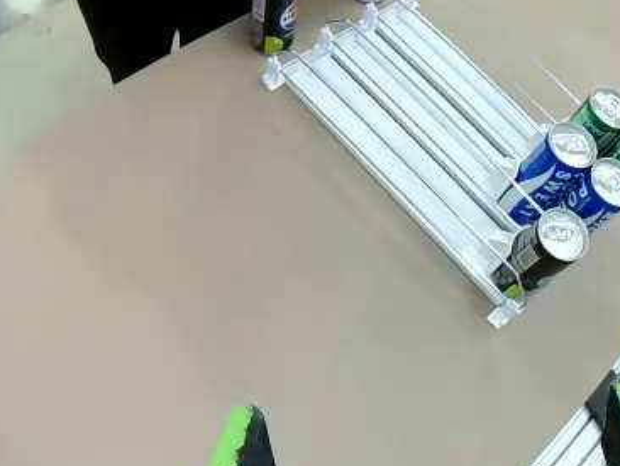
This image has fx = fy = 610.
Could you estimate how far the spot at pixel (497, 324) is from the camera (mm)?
602
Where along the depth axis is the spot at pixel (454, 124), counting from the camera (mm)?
689
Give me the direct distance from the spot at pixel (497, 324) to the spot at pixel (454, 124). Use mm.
238
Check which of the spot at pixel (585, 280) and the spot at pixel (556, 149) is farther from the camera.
spot at pixel (585, 280)
